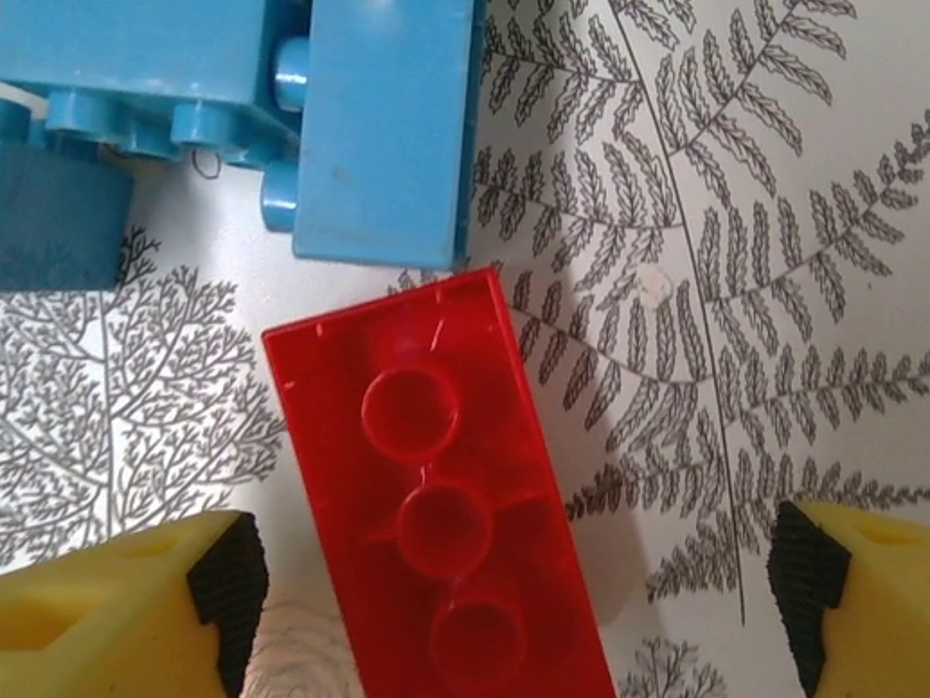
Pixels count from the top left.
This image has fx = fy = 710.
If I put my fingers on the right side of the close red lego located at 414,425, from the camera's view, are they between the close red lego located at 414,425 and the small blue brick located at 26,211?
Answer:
no
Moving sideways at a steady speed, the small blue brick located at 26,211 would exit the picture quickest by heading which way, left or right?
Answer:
left
